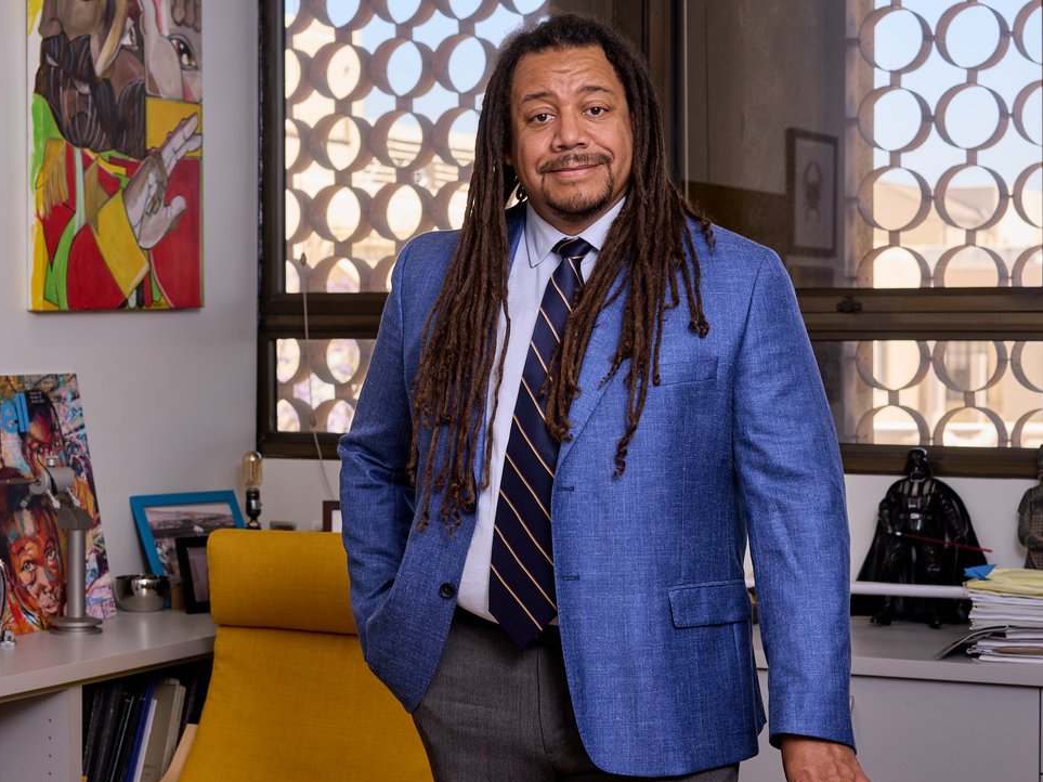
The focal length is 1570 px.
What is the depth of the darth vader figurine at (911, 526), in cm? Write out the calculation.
Edges: (925, 449), (873, 622)
Real size ≈ 37.0 cm
Apparent size = √((925 − 873)² + (622 − 449)²) = 181 px
Distance = focal length × real size / apparent size = 1570 × 37.0 / 181 = 320.9 cm
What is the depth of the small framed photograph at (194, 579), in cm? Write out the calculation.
Edges: (191, 536), (193, 613)
Real size ≈ 16.7 cm
Apparent size = √((193 − 191)² + (613 − 536)²) = 77 px
Distance = focal length × real size / apparent size = 1570 × 16.7 / 77 = 340.5 cm
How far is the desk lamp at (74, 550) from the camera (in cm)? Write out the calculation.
Edges: (56, 467), (79, 633)
Real size ≈ 33.5 cm
Apparent size = √((79 − 56)² + (633 − 467)²) = 168 px
Distance = focal length × real size / apparent size = 1570 × 33.5 / 168 = 313.1 cm
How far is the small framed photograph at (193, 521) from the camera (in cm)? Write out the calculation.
Edges: (135, 524), (244, 524)
Real size ≈ 24.6 cm
Apparent size = 244 − 135 = 109 px
Distance = focal length × real size / apparent size = 1570 × 24.6 / 109 = 354.3 cm
